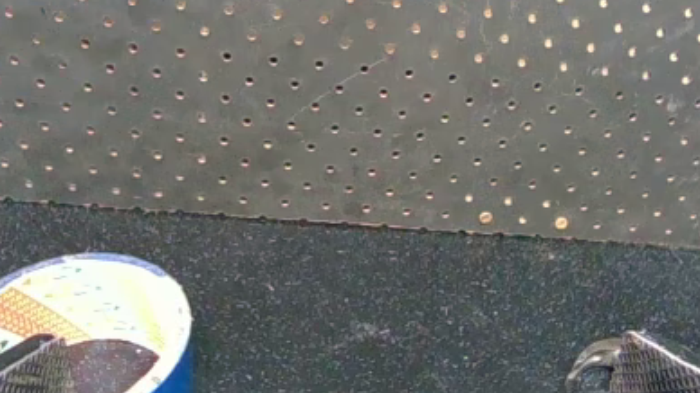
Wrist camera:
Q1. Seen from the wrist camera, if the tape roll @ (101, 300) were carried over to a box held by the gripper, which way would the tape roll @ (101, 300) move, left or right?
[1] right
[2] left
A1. [1] right

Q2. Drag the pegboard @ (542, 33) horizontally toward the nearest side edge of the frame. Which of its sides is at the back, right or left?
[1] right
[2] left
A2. [2] left

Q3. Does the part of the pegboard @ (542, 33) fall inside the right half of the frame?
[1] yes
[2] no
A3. [1] yes

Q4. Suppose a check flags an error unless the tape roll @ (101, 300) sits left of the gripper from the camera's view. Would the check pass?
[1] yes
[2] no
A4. [1] yes

